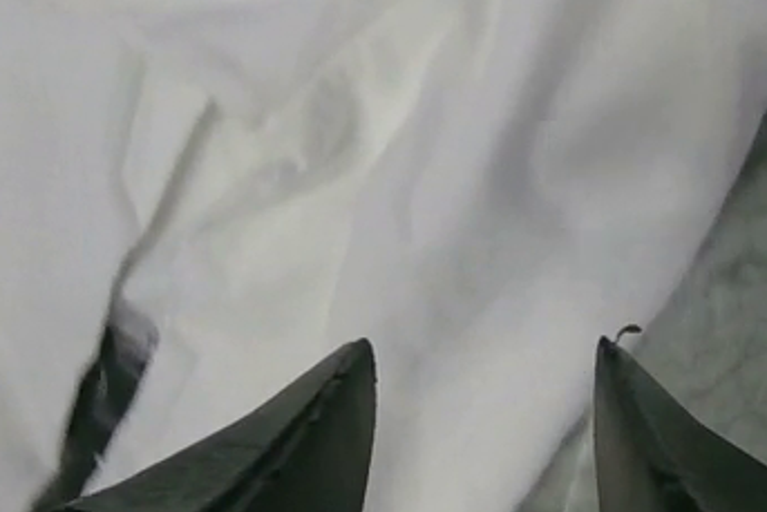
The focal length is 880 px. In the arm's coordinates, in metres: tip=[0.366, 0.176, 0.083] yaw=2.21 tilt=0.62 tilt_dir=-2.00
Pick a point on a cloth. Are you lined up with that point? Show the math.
Cloth: at (450, 19)
Where the gripper would land if it went straight down: (582, 252)
Error right in the image ≈ -0.031 m
Error up in the image ≈ 0.053 m
Image right, in the arm's axes = (cos(yaw), sin(yaw)) = (cos(2.21), sin(2.21)) = (-0.597, 0.803)
Image up, in the arm's axes = (-sin(yaw), cos(yaw)) = (-0.803, -0.597)
Move = error right × image right + error up × image up = -0.031 × (-0.597, 0.803) + 0.053 × (-0.803, -0.597) = (-0.024, -0.057) m
Target = tip + move = (0.366, 0.176) + (-0.024, -0.057) = (0.342, 0.119) m
Distance to move = √((-0.024)² + (-0.057)²) = 0.062 m
Lined up (within 0.02 m)? 0.062 ≥ 0.02, so no
